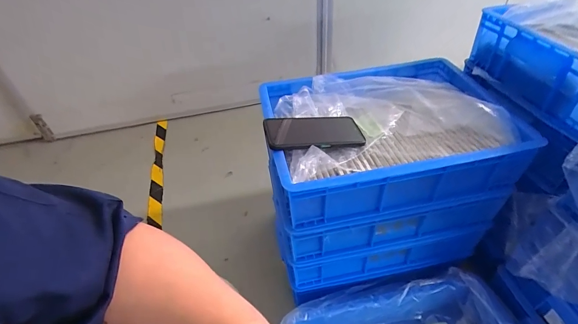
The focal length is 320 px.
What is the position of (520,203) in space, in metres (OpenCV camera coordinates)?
(0.402, 0.072, 0.551)

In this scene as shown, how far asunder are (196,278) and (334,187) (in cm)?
24.0

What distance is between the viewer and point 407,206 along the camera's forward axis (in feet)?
1.72

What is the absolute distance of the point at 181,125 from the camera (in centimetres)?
126.0

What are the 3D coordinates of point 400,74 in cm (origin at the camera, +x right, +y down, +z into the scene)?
(22.8, -18.1, 65.2)

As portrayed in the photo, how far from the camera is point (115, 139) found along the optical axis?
4.173 feet

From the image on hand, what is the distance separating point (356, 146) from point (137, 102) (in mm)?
991

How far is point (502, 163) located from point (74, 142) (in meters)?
1.38

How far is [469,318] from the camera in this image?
677 mm

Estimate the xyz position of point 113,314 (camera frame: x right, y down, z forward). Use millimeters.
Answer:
(-148, 129, 267)

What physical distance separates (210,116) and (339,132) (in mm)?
924

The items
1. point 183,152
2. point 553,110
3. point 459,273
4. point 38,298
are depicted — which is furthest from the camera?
point 183,152

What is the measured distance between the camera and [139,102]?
1.21m

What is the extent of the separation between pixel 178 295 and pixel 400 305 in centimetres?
50.9

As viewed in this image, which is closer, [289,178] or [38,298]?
[38,298]

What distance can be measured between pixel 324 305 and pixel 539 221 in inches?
15.88

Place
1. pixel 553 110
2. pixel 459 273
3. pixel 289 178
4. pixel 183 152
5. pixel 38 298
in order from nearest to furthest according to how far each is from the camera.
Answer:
pixel 38 298 < pixel 289 178 < pixel 553 110 < pixel 459 273 < pixel 183 152

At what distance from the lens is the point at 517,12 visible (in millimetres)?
559

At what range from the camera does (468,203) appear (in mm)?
545

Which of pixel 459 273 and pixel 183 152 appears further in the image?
pixel 183 152

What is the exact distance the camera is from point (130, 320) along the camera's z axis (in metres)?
0.27

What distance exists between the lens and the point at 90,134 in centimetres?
126.0
